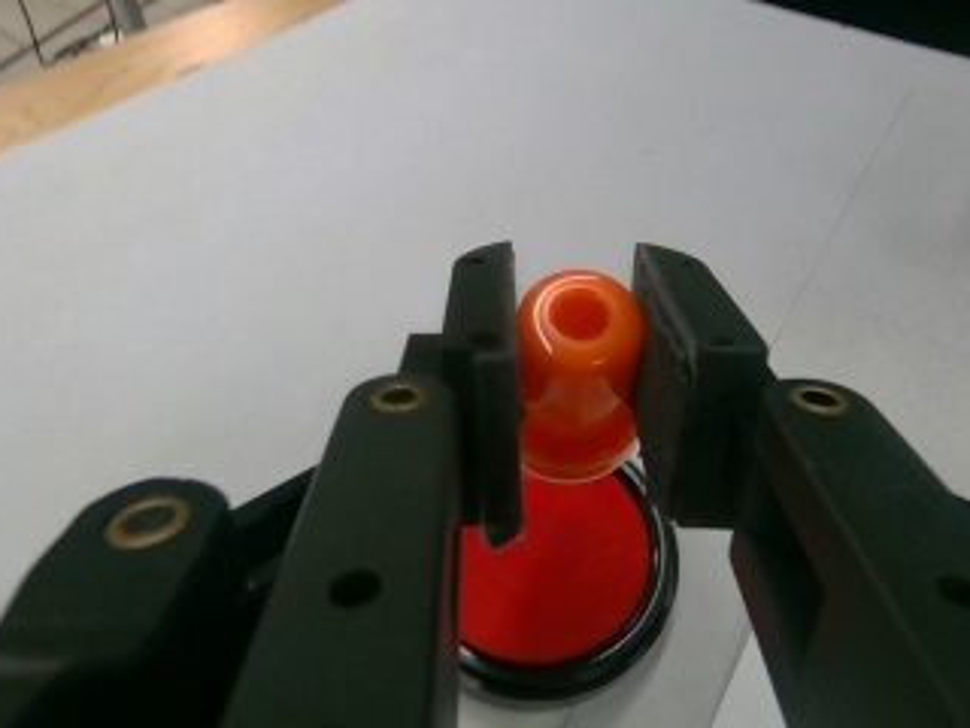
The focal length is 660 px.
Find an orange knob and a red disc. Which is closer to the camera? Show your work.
Orange knob: pixel (577, 310), depth ≈ 9.8 cm
Red disc: pixel (553, 589), depth ≈ 14.7 cm
Depths: 9.8 < 14.7
Closer to the camera: orange knob
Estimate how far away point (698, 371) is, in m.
0.077
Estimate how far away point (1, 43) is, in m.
1.403
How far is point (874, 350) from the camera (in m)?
0.217
